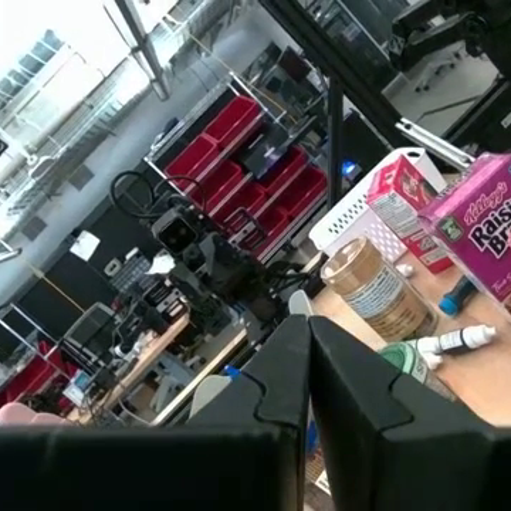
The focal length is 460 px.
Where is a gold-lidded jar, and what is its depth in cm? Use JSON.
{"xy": [359, 276], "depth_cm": 42.1}
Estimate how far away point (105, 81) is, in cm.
417.5
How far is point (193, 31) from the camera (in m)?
4.34
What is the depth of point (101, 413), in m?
2.06
